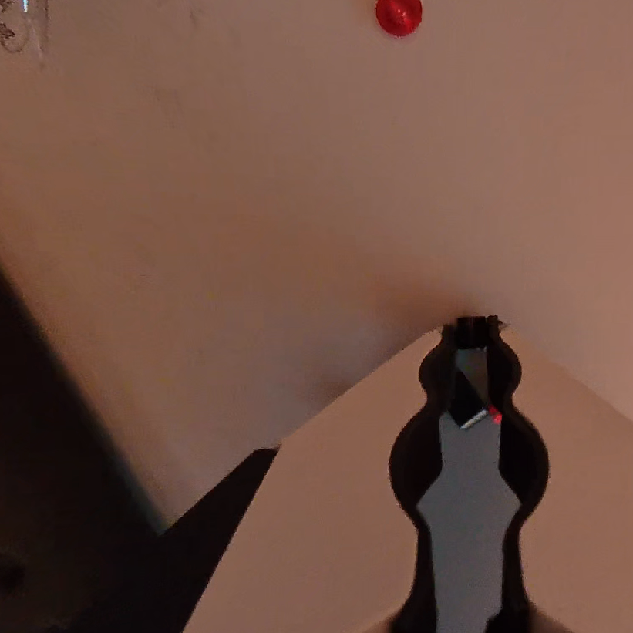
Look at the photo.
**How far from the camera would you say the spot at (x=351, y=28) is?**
0.165m

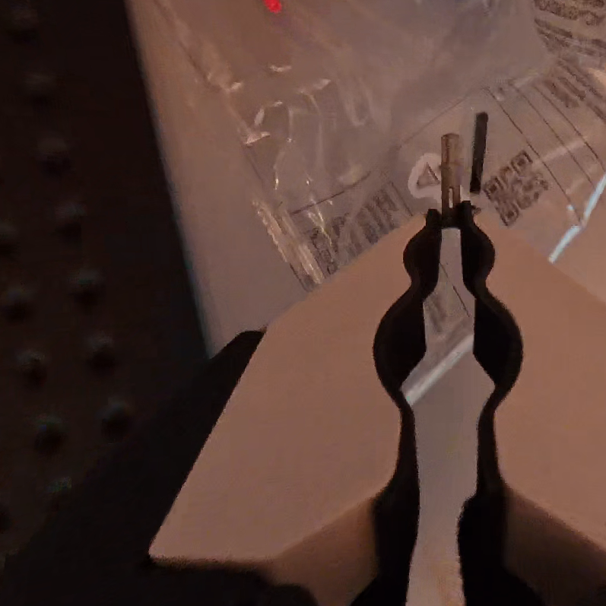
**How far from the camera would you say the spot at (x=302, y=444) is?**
0.079m

